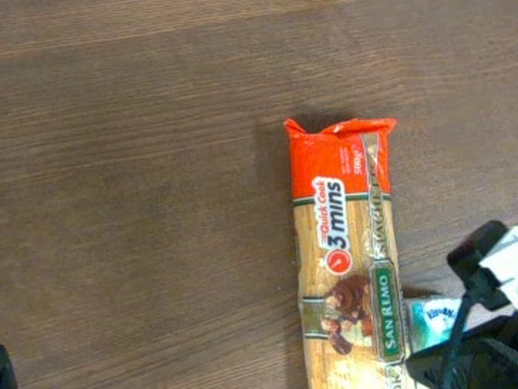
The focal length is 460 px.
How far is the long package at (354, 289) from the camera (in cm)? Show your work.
Real size: about 7.9 cm
Opposite edges: (299, 294), (399, 285)
Apparent size = sqrt((399 - 299)^2 + (294 - 285)^2) = 100 px
Depth = focal length * real size / apparent size = 460 * 7.9 / 100 = 36.3 cm
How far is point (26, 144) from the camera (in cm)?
36.1
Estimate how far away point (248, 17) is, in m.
0.412
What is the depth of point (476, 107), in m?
0.444
